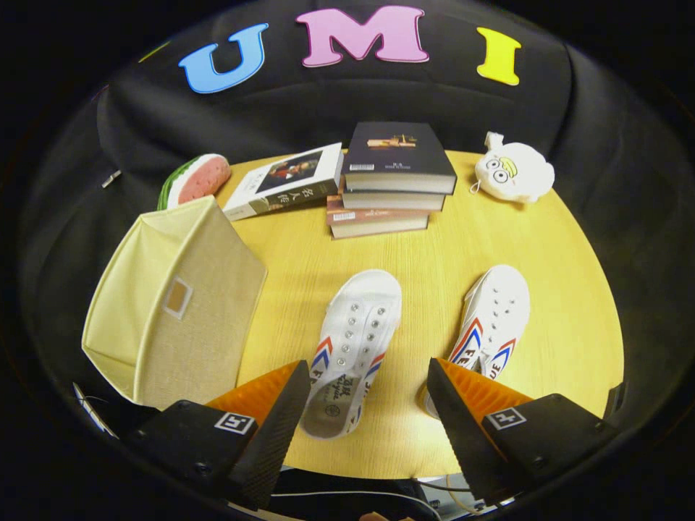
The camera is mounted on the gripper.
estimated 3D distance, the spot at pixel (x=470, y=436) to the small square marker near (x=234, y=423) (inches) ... 3.7
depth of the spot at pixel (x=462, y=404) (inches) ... 3.1
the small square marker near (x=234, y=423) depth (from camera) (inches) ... 2.4
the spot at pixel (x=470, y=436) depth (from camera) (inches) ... 2.4
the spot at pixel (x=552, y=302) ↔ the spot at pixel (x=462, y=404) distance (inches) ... 12.8
